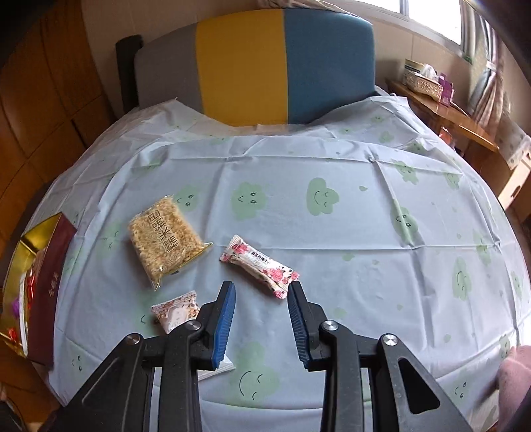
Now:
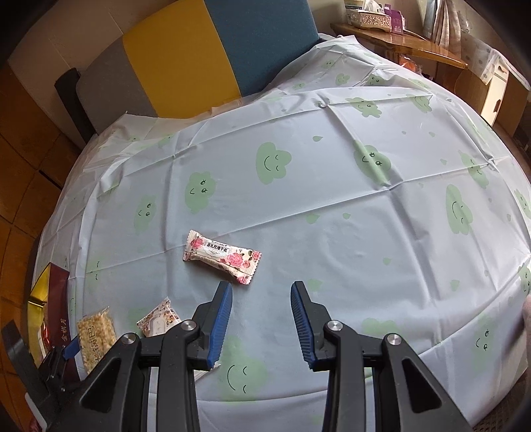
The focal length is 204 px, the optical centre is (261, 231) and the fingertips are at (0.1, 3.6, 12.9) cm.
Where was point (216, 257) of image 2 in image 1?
[258, 267]
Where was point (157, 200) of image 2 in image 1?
[201, 194]
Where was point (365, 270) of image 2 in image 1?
[381, 310]
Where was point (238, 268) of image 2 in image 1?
[277, 282]
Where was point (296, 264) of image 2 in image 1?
[327, 291]
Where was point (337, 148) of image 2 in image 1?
[377, 202]
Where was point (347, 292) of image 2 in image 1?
[364, 325]
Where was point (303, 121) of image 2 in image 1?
[353, 169]
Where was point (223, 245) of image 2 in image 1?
[267, 257]
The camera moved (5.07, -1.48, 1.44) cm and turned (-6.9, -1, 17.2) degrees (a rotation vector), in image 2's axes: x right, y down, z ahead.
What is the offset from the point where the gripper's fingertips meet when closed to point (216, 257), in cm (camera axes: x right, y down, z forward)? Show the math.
In image 1: (258, 267)
Lens distortion: small
With the camera's turn undone = (258, 267) rotated by (6.9, 1, -17.2) degrees = (269, 241)
Disparity in x = 269 - 216 = 53 px
Pixels from centre = 269 - 261 = 8 px
Depth = (focal length · move right - pixels from centre · move ahead) / disparity = (204 · 5.07 - 8 · 1.44) / 53 = (1034.28 - 11.52) / 53 = 1022.76 / 53 = 19.3 cm
Right of the camera ≈ -4.4 cm
Down from the camera ≈ 2.5 cm
Offset = (right, down, depth) - fingertips = (-4.4, 2.5, 19.3) - (0.1, 3.6, 12.9) = (-4.5, -1.1, 6.4) cm
Between the fingers? no
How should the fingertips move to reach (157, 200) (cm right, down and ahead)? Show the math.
In image 1: (201, 194)
Lens distortion: too large to triangulate
Depth ≈ 26.5 cm
Right of the camera ≈ -15.0 cm
Down from the camera ≈ -4.5 cm
Offset = (right, down, depth) - fingertips = (-15.0, -4.5, 26.5) - (0.1, 3.6, 12.9) = (-15.1, -8.1, 13.6) cm
Between the fingers? no
